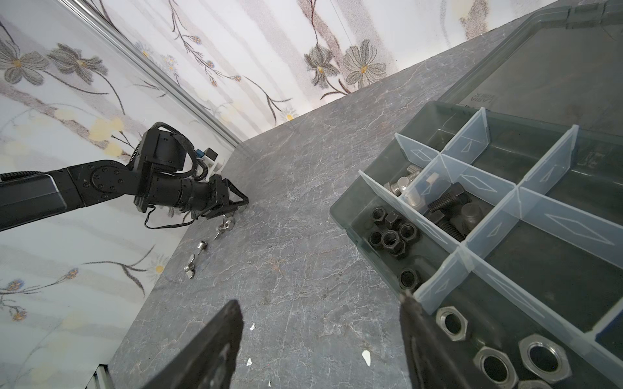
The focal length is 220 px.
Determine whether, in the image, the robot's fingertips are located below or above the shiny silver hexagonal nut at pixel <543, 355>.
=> In the image, the robot's fingertips are above the shiny silver hexagonal nut at pixel <543, 355>.
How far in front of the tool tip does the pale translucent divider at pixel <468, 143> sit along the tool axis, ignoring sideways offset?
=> That'd be 172 mm.
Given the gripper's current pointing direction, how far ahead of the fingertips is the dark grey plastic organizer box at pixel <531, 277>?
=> 67 mm in the pointing direction.
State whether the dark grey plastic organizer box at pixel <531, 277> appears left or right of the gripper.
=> I'm going with right.
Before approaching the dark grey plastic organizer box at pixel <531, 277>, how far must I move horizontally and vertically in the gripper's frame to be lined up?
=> It's 176 mm right and 57 mm down.
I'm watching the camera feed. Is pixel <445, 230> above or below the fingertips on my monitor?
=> In the image, pixel <445, 230> is above the fingertips.
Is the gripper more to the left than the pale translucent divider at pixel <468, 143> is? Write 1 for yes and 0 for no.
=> 1
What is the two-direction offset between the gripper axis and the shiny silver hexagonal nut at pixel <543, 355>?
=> Shift 157 mm right and 80 mm down.
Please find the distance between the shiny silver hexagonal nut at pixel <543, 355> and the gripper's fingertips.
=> Around 178 mm, I'd say.
